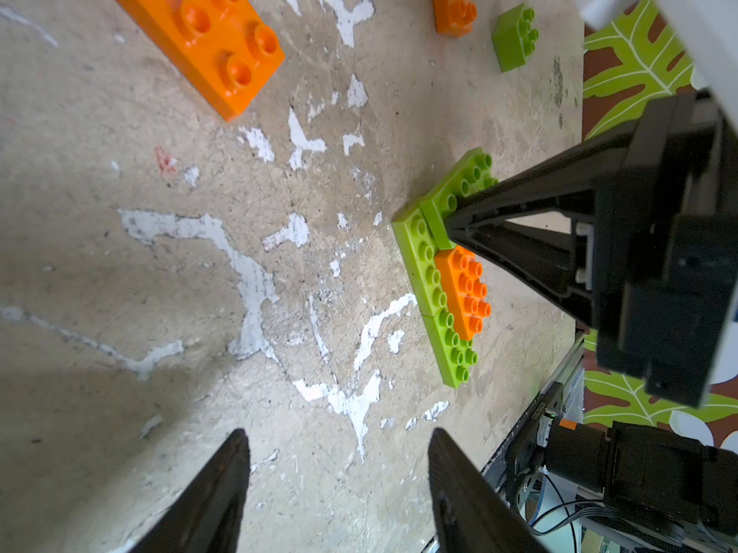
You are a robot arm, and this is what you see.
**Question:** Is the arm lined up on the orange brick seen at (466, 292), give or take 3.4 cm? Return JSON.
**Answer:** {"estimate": false}

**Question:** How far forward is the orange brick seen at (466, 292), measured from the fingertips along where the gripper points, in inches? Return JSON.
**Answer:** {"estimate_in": 4.3}

